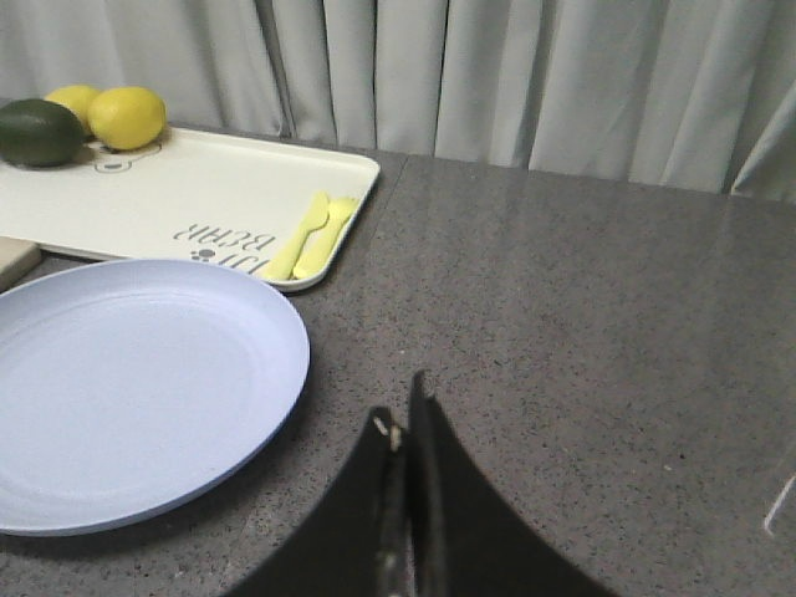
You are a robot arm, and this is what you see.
**Question:** After going 10 centimeters forward, am I still short of the plate at pixel 126,387?
A: No
B: Yes
**Answer:** B

**Question:** To grab the plate at pixel 126,387, do I steer left or right?
A: left
B: right
**Answer:** A

